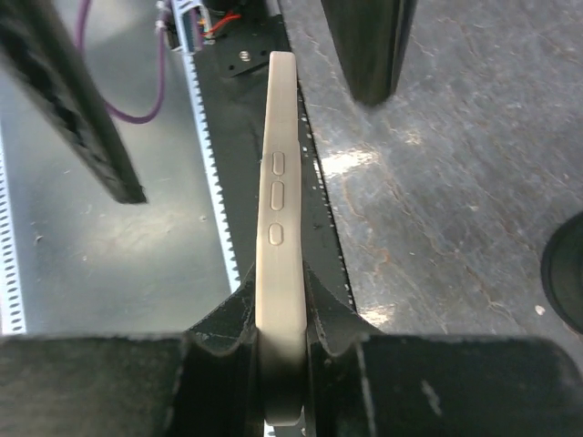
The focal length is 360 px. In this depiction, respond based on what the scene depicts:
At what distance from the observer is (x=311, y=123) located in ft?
1.212

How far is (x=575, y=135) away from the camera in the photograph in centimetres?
28.9

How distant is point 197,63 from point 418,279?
0.344m

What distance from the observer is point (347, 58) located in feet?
0.298

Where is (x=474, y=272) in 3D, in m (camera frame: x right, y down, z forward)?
(0.162, 0.047, 0.310)

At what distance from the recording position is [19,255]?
515mm

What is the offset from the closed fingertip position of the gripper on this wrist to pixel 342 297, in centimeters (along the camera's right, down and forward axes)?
(5.4, 5.6, 20.0)

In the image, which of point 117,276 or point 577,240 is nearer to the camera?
point 577,240

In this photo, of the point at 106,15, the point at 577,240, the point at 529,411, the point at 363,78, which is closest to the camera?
the point at 529,411

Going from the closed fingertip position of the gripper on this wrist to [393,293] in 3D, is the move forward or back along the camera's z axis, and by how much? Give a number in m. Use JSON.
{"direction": "forward", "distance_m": 0.184}

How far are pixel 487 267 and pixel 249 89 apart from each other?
0.977 feet

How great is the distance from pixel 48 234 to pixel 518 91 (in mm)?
585

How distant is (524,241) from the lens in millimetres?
298

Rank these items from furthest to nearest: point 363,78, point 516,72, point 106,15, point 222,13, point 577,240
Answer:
1. point 106,15
2. point 222,13
3. point 516,72
4. point 577,240
5. point 363,78

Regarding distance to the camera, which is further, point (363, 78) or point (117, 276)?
point (117, 276)

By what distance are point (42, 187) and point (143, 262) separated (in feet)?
0.704

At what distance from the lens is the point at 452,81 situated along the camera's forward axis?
324mm

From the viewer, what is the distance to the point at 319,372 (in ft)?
0.199

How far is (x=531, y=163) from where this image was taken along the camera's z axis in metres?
0.299

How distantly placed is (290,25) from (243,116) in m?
0.110

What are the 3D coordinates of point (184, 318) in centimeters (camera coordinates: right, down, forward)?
(-12.2, 11.4, 41.0)

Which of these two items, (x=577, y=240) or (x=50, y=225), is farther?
(x=50, y=225)

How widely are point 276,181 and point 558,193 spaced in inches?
11.46

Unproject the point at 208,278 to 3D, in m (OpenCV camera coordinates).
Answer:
(-0.092, 0.066, 0.402)

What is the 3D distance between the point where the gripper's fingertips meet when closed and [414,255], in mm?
215

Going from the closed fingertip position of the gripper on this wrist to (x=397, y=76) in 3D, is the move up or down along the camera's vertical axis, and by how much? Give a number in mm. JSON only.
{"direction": "up", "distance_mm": 55}

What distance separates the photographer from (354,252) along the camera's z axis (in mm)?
348
